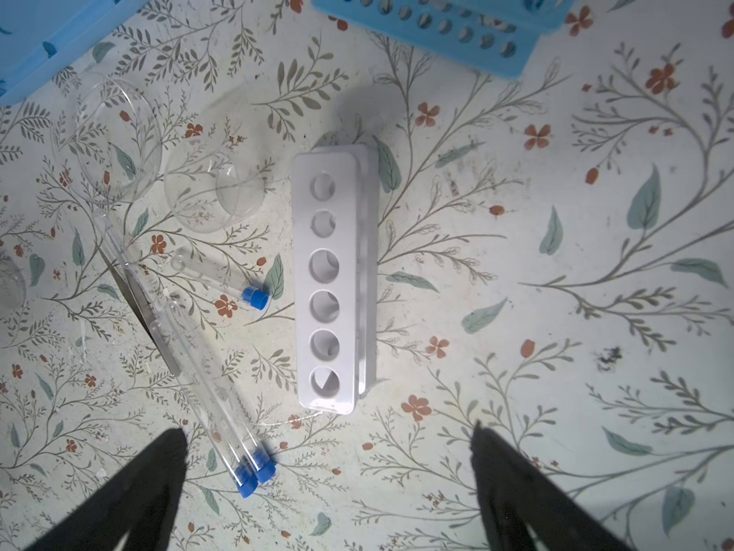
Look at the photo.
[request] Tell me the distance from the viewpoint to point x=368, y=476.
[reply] 9.8 inches
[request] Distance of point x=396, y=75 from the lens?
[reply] 7.5 inches
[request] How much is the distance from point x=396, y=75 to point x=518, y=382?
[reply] 7.8 inches
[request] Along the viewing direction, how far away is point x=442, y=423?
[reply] 9.0 inches
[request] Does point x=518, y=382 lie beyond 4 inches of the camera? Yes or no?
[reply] Yes
